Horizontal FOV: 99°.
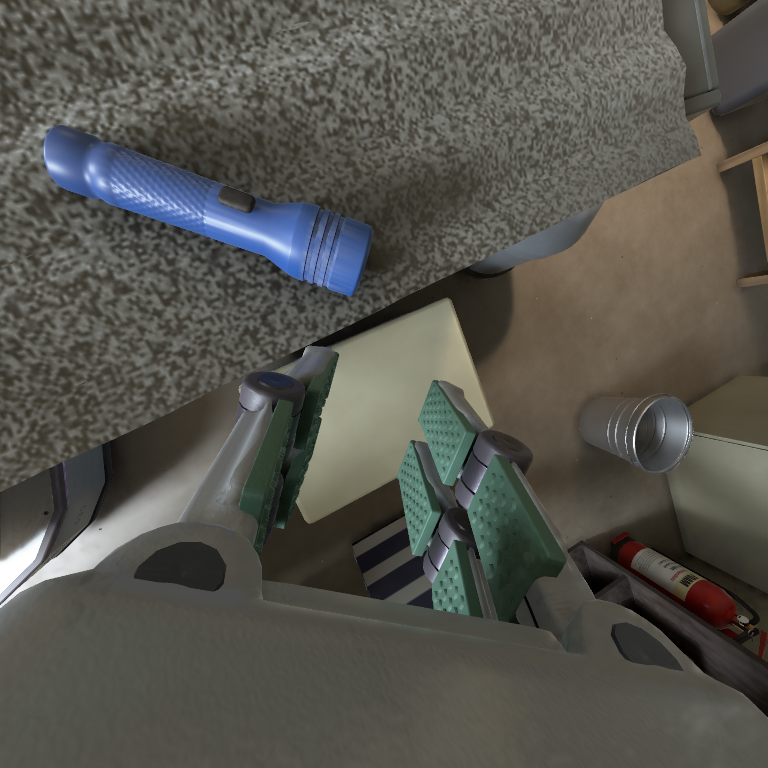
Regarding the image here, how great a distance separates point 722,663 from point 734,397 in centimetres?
103.4

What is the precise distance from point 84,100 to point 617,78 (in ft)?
1.26

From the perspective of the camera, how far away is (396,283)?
0.24 m

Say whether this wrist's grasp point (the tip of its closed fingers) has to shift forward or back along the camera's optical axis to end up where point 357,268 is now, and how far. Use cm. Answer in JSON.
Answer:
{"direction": "forward", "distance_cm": 6.0}

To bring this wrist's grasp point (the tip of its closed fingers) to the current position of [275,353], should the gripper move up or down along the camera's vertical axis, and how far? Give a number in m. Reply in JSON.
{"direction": "up", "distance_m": 0.042}

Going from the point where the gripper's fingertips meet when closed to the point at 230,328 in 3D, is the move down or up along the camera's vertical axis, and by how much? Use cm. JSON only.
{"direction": "up", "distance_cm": 5.7}

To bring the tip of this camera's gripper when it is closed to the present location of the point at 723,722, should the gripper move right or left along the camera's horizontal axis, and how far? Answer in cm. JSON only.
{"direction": "right", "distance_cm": 4.0}

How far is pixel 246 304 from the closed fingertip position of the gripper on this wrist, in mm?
145

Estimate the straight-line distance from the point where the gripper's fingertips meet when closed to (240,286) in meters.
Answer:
0.15

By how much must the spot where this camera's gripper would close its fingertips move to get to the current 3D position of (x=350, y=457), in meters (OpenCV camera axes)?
(-0.075, 0.155, 0.658)

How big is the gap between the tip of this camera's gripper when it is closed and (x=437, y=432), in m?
0.03

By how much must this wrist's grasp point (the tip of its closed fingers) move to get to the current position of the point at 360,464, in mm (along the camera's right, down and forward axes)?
(-52, 174, 667)

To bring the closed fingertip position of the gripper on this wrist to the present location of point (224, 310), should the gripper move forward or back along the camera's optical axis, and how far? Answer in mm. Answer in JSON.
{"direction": "forward", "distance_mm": 86}

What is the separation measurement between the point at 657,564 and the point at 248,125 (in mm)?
1850

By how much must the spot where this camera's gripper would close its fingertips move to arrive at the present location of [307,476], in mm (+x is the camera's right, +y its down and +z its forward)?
(-173, 195, 635)

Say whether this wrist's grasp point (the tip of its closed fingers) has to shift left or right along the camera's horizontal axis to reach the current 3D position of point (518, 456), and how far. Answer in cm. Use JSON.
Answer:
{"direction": "right", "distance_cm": 4.1}

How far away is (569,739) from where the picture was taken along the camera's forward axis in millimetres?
28

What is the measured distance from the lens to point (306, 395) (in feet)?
0.30

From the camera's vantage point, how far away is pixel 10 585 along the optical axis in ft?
2.24

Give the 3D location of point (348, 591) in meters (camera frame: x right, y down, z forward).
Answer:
(-0.126, 0.738, 1.164)
